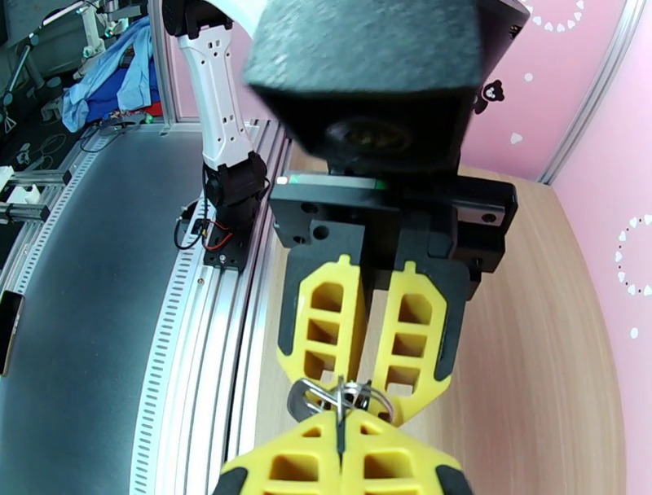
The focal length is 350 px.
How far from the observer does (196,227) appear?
55.1 cm

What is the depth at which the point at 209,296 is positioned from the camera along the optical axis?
0.487 m

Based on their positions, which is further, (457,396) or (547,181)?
(547,181)

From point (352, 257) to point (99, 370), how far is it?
46.9cm

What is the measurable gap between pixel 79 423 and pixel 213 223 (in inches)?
15.83

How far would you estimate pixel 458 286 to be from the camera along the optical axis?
10.6 centimetres

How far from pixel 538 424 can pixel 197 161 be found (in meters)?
0.805

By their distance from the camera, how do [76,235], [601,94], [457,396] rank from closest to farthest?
[457,396] → [76,235] → [601,94]

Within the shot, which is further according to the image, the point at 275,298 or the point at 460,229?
the point at 275,298

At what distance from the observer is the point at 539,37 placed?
1.777 feet

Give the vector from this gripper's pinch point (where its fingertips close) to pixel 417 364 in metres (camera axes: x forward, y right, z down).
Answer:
(0.013, 0.023, -0.015)

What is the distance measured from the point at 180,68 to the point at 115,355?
25.14 inches

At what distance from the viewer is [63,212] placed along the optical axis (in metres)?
0.517

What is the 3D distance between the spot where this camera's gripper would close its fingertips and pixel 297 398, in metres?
0.024

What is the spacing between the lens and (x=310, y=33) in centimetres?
4.4

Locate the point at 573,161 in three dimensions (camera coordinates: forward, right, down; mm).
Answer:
(733, 647, -259)

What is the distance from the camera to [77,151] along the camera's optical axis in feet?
2.044

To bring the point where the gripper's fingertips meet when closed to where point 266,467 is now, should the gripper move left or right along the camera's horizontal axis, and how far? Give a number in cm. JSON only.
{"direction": "left", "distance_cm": 1.8}

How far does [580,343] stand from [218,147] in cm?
71.8

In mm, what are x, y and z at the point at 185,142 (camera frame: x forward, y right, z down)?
(684, -342, -257)

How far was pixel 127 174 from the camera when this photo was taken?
0.601 meters

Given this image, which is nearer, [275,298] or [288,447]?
[288,447]

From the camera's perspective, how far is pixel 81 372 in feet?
1.207

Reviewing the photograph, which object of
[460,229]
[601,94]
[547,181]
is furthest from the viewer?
[547,181]

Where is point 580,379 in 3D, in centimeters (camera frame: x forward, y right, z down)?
(47.7, 45.7, 23.2)

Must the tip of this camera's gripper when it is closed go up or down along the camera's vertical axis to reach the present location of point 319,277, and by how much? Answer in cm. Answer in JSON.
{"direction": "up", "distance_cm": 4.2}

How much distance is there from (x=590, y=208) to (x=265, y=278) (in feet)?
2.533
